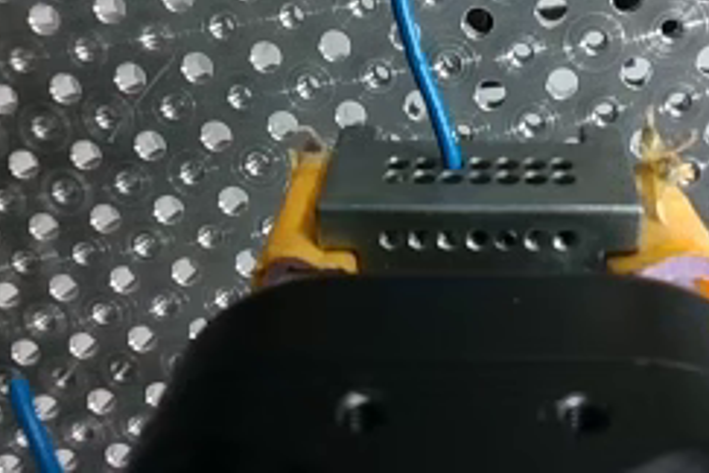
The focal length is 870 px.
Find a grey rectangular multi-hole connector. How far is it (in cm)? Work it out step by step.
Pixel: (532, 211)
Opposite edges: (322, 200), (637, 200)
Size in pixels = 637 − 322 = 315 px
Real size ≈ 4.1 cm
Depth = focal length × real size / size in pixels = 870 × 4.1 / 315 = 11.3 cm
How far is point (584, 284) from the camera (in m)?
0.087
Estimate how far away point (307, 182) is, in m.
0.124
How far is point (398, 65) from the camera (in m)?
0.241
